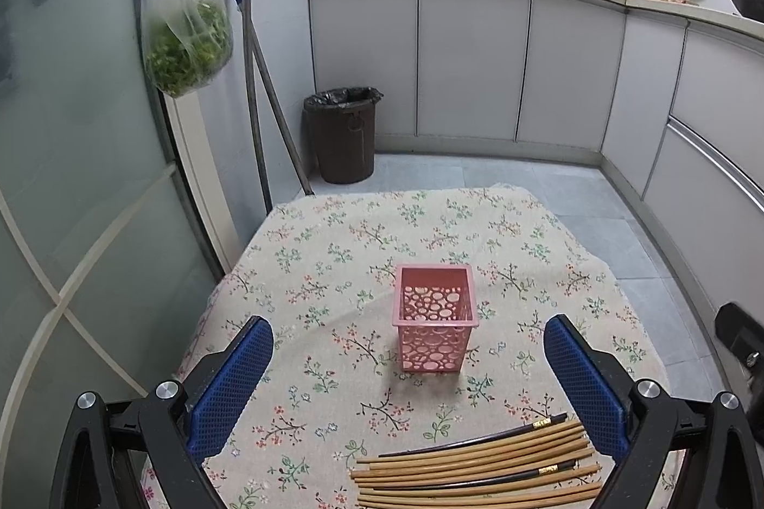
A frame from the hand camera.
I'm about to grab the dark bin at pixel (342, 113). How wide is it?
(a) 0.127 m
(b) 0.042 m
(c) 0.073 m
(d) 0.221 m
(d)

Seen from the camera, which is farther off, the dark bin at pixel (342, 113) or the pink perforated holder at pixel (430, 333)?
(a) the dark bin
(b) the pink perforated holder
(a)

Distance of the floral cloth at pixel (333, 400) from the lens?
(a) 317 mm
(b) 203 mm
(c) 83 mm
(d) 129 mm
(a)

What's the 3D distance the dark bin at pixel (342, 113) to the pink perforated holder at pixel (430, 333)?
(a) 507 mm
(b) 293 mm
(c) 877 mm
(c)

